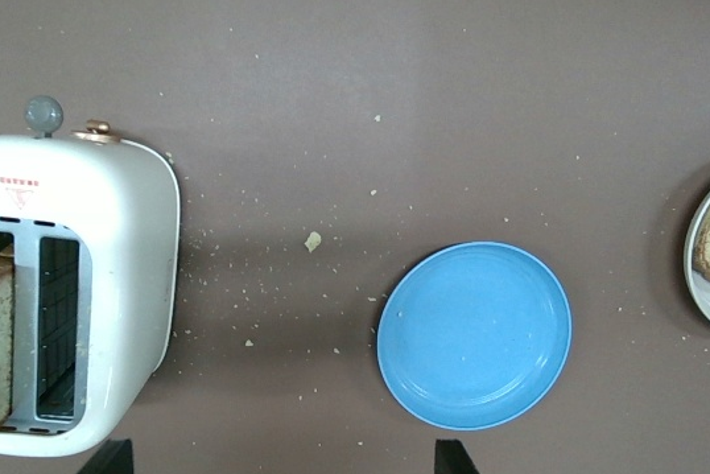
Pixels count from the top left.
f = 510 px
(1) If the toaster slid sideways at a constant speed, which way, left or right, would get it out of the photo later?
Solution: Right
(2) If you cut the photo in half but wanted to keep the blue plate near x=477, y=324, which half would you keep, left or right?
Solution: Right
